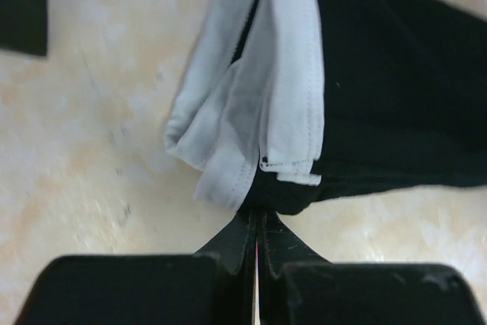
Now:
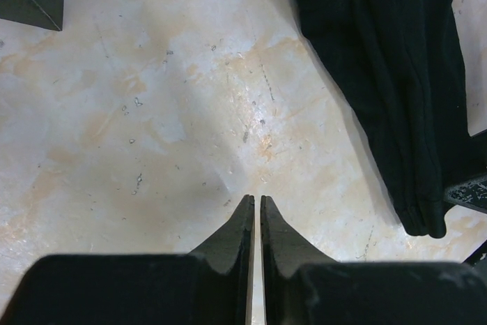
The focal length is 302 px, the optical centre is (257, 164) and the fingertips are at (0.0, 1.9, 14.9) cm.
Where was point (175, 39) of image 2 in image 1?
[165, 61]
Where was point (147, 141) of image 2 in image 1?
[134, 170]
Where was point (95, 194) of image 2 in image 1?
[81, 223]
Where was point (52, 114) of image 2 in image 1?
[39, 141]
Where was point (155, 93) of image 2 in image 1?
[143, 119]
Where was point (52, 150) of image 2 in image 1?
[40, 177]
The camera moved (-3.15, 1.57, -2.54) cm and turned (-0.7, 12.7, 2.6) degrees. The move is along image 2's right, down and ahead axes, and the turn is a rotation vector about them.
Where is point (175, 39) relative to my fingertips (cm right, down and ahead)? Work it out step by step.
Same point in image 1: (165, 61)
Lens distortion: small
Without the rotation = (165, 61) rotated by (0.7, -12.7, -2.6) degrees = (79, 52)
Parallax in x = 79 - 175 = -96 px
Pixels from centre = 79 - 257 = -178 px
Depth = (focal length * move right - pixels from centre * move ahead) / parallax = (302 * (-3.15) - (-178) * (-2.54)) / (-96) = (-951.3 - 452.12) / (-96) = -1403.42 / (-96) = 14.6 cm
Right of the camera = (x - centre x) * depth / focal length = (175 - 257) * 14.6 / 302 = -4.0 cm
Down from the camera = (y - centre y) * depth / focal length = (39 - 164) * 14.6 / 302 = -6.0 cm
From the fingertips = (right, down, depth) - fingertips = (-4.0, -6.0, 14.6) - (0.0, 1.9, 14.9) = (-4.0, -7.9, -0.3) cm
If I closed now, would that point be between the fingertips? no
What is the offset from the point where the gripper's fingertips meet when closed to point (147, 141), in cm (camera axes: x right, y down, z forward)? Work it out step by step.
Same point in image 1: (134, 170)
Lens distortion: small
Without the rotation = (134, 170) rotated by (0.7, -12.7, -2.6) degrees = (47, 175)
Parallax in x = 47 - 147 = -100 px
Pixels from centre = 47 - 257 = -210 px
Depth = (focal length * move right - pixels from centre * move ahead) / parallax = (302 * (-3.15) - (-210) * (-2.54)) / (-100) = (-951.3 - 533.4) / (-100) = -1484.7 / (-100) = 14.8 cm
Right of the camera = (x - centre x) * depth / focal length = (147 - 257) * 14.8 / 302 = -5.4 cm
Down from the camera = (y - centre y) * depth / focal length = (141 - 164) * 14.8 / 302 = -1.1 cm
From the fingertips = (right, down, depth) - fingertips = (-5.4, -1.1, 14.8) - (0.0, 1.9, 14.9) = (-5.4, -3.0, -0.1) cm
If I closed now, would that point be between the fingertips? no
